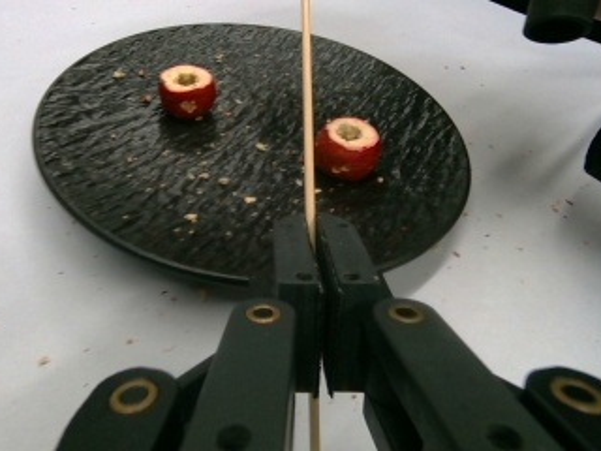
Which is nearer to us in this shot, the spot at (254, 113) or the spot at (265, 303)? spot at (265, 303)
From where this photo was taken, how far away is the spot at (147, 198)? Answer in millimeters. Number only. 162
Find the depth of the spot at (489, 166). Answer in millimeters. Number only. 246
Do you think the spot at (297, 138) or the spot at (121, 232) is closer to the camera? spot at (121, 232)
